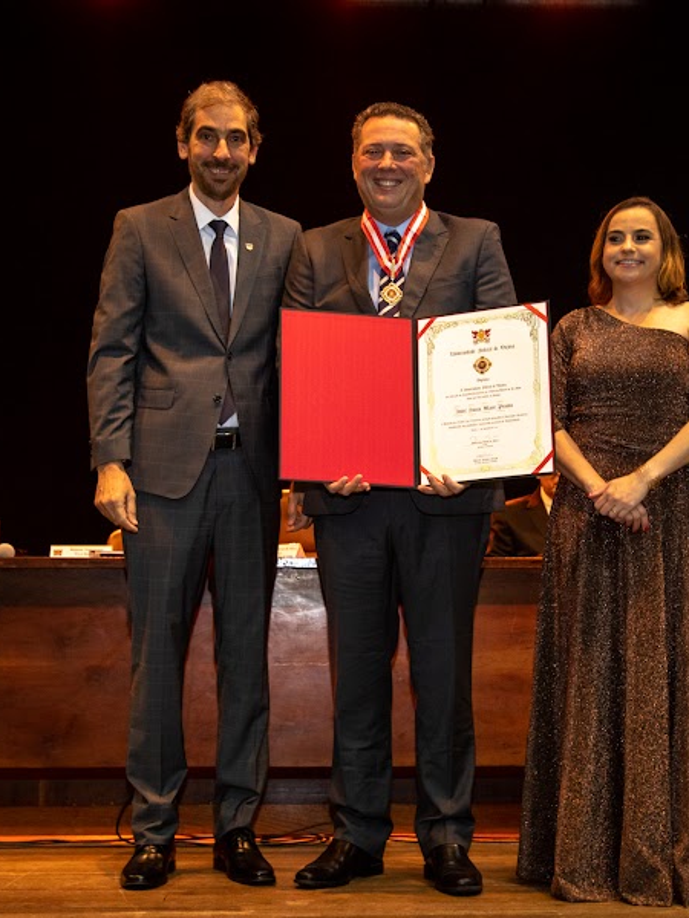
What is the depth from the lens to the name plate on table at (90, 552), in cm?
418.0
